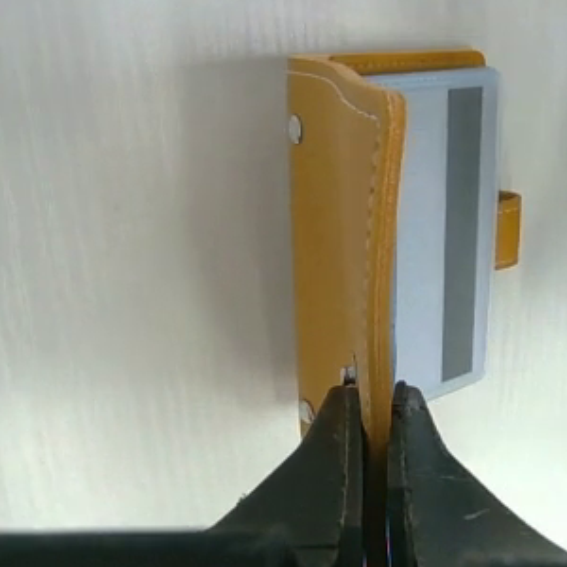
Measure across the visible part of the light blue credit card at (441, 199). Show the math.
True size: about 9.4 cm
Edge pixels: (431, 71), (458, 389)
Size in the image = sqrt((458 - 431)^2 + (389 - 71)^2) = 319 px
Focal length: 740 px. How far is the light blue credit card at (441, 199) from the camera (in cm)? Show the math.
Distance = focal length * true size / size in the image = 740 * 9.4 / 319 = 21.8 cm
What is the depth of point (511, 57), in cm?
22.6
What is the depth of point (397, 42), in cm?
20.7
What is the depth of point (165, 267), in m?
0.191
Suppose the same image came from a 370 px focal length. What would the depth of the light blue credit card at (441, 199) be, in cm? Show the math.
Distance = focal length * true size / size in the image = 370 * 9.4 / 319 = 10.9 cm
